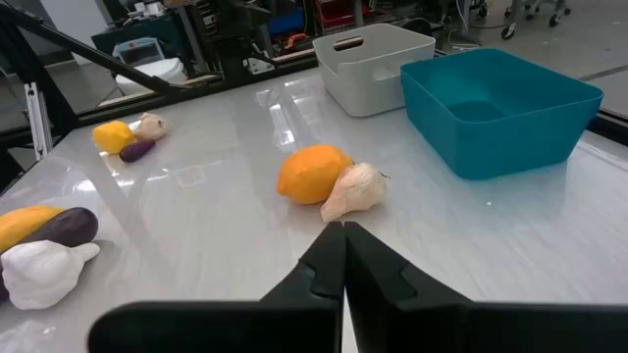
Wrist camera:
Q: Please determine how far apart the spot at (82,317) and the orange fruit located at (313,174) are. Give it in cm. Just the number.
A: 22.2
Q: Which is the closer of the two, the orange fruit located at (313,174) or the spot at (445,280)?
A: spot at (445,280)
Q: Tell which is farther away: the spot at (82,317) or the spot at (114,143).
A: spot at (114,143)
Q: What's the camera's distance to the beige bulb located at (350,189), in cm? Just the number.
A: 27.8
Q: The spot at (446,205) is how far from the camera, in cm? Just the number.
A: 28.8
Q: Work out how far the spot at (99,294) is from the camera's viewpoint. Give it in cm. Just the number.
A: 26.9
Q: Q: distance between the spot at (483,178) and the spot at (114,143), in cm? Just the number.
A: 50.1
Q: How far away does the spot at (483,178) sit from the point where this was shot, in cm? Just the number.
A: 30.4
